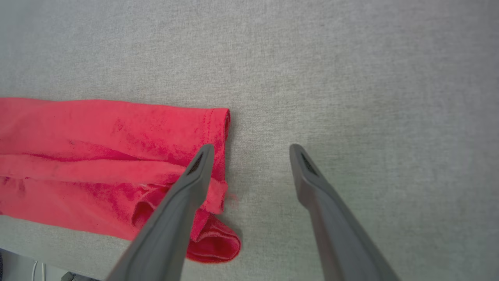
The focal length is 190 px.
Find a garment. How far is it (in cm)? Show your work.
Location: (98, 154)
Edge pixels: (115, 236), (125, 102)
Size in pixels = √((125 − 115)² + (236 − 102)²) = 134 px
True size ≈ 12.5 cm
Distance = focal length × true size ÷ size in pixels = 190 × 12.5 ÷ 134 = 17.7 cm
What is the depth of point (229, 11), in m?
0.177
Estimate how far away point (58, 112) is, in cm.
18.5
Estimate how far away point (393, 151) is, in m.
0.131
